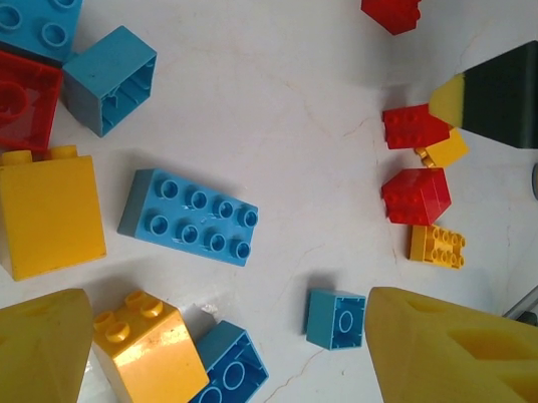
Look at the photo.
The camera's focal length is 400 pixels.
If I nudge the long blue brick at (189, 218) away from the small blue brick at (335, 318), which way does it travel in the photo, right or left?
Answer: Left.
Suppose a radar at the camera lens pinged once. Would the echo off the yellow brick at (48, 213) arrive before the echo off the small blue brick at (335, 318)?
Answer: Yes.
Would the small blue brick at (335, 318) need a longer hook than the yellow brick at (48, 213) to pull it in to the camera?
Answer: Yes.
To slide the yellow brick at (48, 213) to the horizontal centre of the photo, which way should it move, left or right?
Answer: Right.
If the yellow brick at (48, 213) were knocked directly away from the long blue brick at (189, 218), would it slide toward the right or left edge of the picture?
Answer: Left.
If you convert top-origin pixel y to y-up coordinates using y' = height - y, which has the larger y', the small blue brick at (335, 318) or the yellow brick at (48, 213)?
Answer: The yellow brick.
